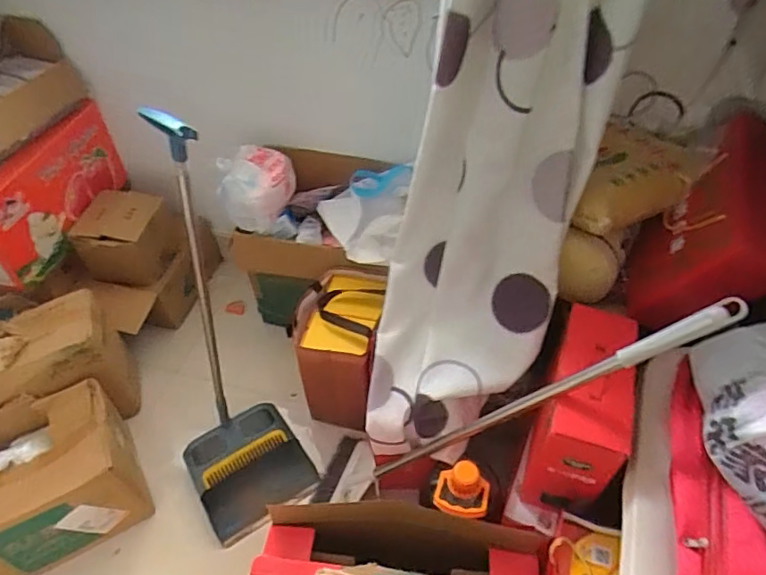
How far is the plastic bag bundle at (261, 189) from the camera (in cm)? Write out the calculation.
Endpoints: (256, 145), (256, 233)
Physical size ≈ 20.5 cm
Size in the image = 233 − 145 = 88 px
Focal length ≈ 550 px
Depth = focal length × physical size ÷ size in the image = 550 × 20.5 ÷ 88 = 128.1 cm
